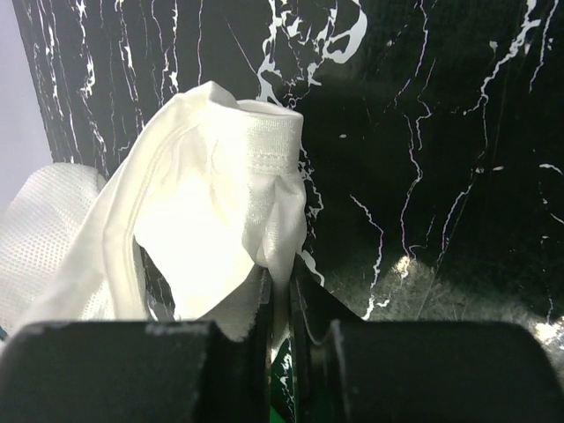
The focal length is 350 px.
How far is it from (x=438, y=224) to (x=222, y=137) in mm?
85

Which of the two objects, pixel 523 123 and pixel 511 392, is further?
pixel 523 123

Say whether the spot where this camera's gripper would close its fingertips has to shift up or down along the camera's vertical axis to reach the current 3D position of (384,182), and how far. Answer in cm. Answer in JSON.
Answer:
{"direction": "up", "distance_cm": 3.2}

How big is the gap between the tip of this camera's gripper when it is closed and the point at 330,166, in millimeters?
47

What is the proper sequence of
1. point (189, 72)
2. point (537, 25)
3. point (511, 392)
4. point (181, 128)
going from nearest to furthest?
point (511, 392) < point (537, 25) < point (181, 128) < point (189, 72)

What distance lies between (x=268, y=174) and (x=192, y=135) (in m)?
0.051

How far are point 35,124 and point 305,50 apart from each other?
22.04 inches

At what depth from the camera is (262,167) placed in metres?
0.113

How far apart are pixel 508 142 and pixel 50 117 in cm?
56.3

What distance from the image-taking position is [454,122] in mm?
112

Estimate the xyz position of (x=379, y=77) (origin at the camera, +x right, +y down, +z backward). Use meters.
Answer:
(0.034, -0.051, -0.126)

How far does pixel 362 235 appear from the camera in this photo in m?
0.153

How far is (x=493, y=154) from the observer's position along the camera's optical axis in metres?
0.107

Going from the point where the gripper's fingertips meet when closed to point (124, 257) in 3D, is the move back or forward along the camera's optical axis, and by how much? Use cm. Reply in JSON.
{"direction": "forward", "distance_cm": 4.0}

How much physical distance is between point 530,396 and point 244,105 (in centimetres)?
14.1

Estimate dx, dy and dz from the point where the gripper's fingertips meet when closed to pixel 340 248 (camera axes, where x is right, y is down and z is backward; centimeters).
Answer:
(2.8, -0.3, -1.6)

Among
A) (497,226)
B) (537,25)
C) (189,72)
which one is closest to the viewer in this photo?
(537,25)

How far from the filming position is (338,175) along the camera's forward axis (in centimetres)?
15.3

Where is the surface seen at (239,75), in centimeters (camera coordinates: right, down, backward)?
(-2.4, -7.3, -17.9)

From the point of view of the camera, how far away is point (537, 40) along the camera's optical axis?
0.092 metres

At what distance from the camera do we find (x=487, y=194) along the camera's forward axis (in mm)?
112

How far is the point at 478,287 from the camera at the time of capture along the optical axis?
0.402ft

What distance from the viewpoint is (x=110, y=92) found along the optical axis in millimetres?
305

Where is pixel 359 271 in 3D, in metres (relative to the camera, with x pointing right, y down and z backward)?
(0.035, 0.026, -0.160)

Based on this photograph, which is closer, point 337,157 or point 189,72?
point 337,157

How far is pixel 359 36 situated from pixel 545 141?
0.233 feet
